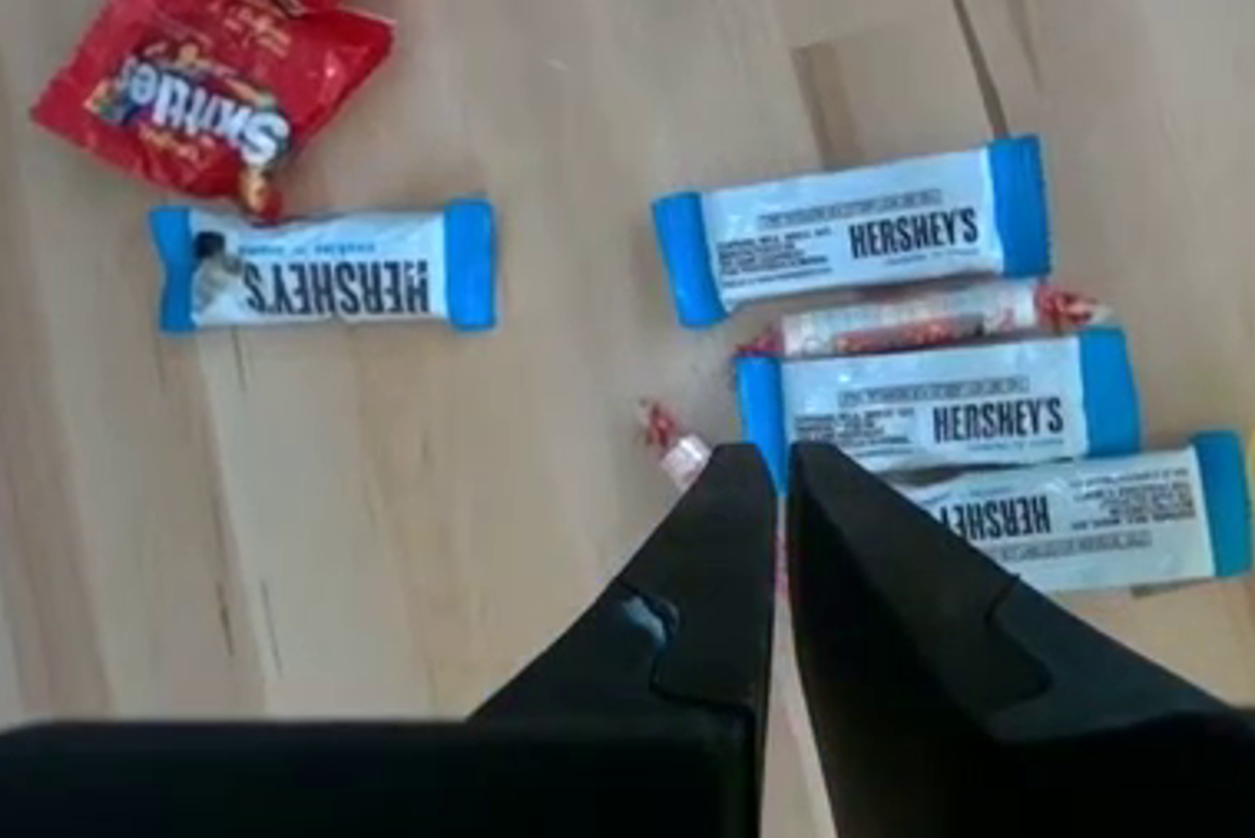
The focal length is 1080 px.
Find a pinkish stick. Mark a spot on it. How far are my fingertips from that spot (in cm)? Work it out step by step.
Where the fingertips would meet: pixel (802, 501), depth ≈ 10.9 cm
Pinkish stick: pixel (905, 326), depth ≈ 26.0 cm
Ahead = object depth − fingertip depth = 26.0 − 10.9 = 15.1 cm
Right of the fingertips ≈ 4.0 cm
Down from the fingertips ≈ -1.6 cm
Total distance = √(ahead² + right² + down²) = √(15.1² + 4.0² + (-1.6)²) = 15.7 cm
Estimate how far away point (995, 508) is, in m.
0.253
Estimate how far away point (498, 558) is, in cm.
27.8
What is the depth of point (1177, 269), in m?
0.263
